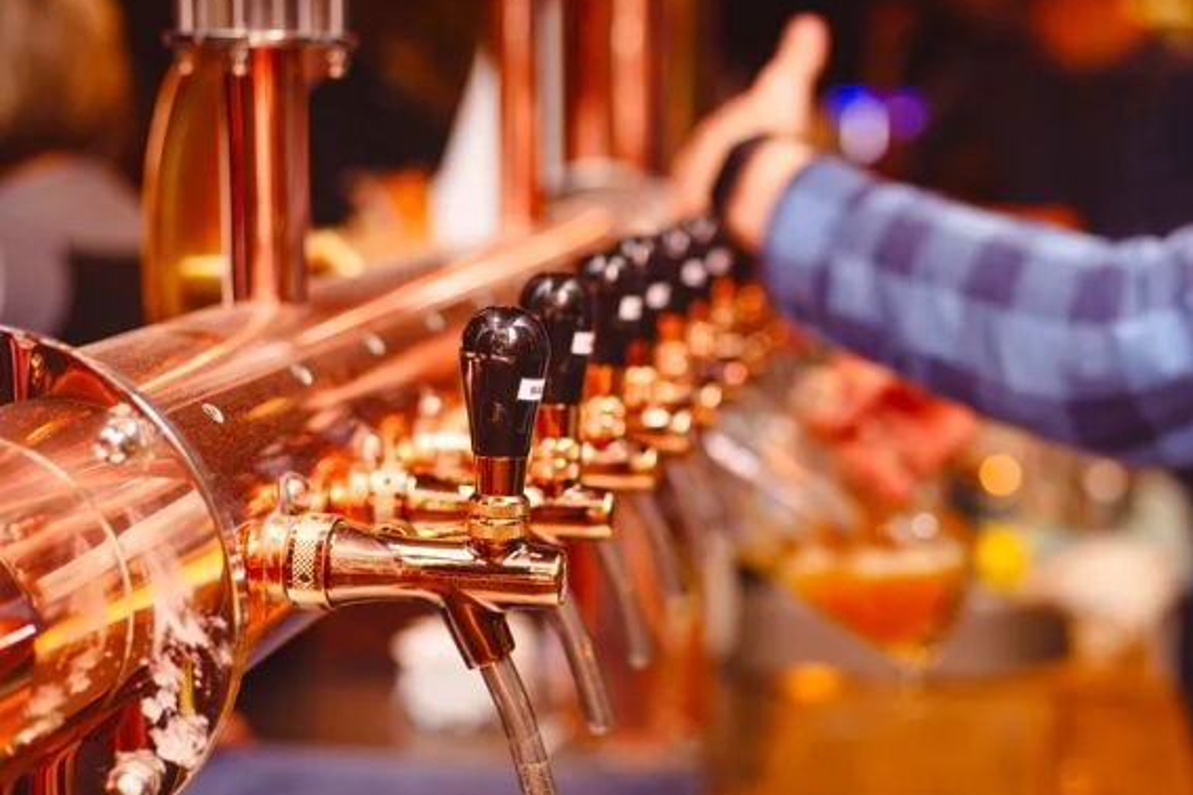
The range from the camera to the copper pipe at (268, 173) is 64.0 inches.
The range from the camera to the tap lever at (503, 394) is 51.4 inches.
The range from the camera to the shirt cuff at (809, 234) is 78.3 inches.
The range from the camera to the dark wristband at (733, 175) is 80.7 inches.
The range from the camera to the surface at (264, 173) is 64.0 inches.
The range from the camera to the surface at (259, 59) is 63.0 inches.
